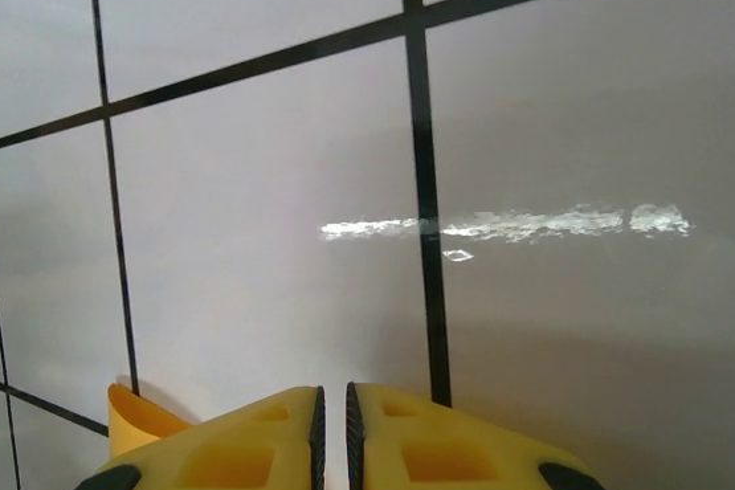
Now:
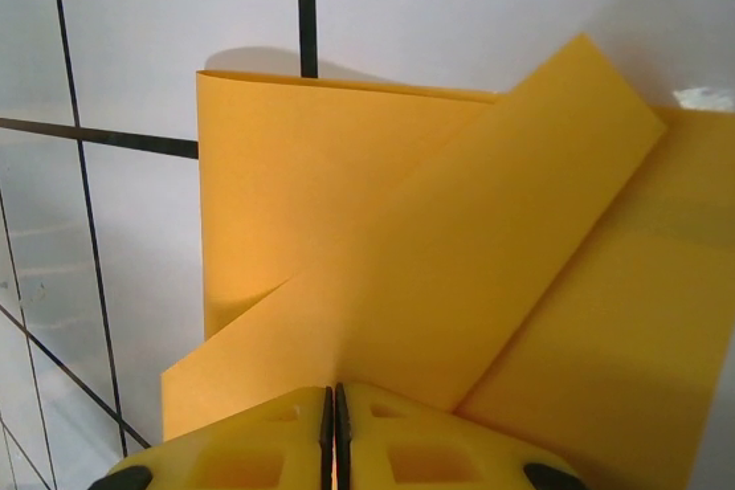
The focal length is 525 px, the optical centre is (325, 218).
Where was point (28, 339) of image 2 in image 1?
out of view
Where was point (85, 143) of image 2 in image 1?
[12, 397]
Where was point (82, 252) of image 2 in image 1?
[7, 473]
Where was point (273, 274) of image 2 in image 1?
out of view
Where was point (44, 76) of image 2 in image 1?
out of view
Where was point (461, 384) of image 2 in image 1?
out of view
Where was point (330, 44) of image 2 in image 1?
[141, 384]
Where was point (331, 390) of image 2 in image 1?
on the gripper
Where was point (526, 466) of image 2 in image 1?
on the gripper
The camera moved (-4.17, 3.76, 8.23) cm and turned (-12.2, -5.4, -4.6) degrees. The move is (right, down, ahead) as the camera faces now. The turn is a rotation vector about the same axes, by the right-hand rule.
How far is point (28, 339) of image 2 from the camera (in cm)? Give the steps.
Same point in image 1: out of view, so can't triangulate
Depth ≈ 24.9 cm
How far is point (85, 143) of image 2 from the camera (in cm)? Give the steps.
Same point in image 1: (12, 397)
Lens distortion: small
Without the rotation = (12, 397) rotated by (12.2, 5.4, 4.6) degrees = (79, 252)
Disparity in y = 252 - 143 = 109 px
Pixels from centre = 252 - 218 = 34 px
Depth = (focal length * move down - pixels from centre * move ahead) / disparity = (525 * 3.76 - 34 * 8.23) / 109 = (1974 - 279.82) / 109 = 1694.18 / 109 = 15.5 cm
